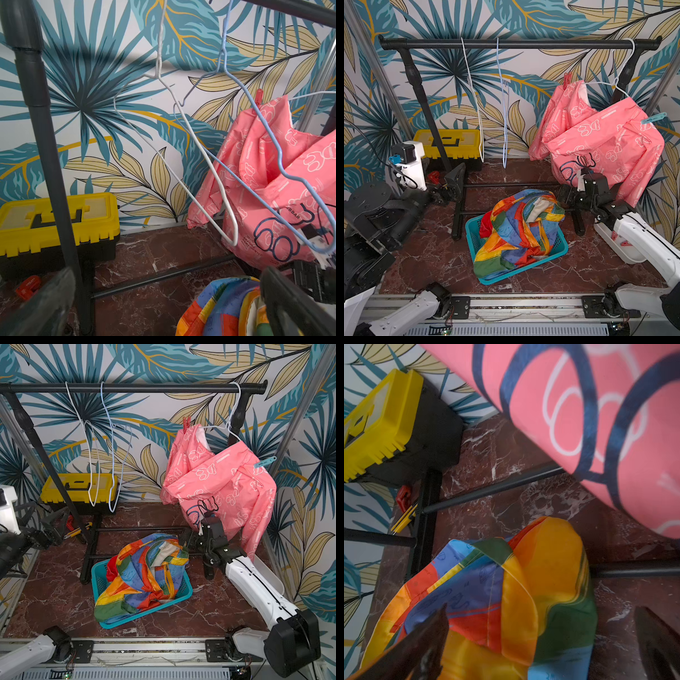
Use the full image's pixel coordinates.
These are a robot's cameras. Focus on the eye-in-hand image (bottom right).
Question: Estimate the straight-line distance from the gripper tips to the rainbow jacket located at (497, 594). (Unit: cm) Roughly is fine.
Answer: That's about 5 cm.

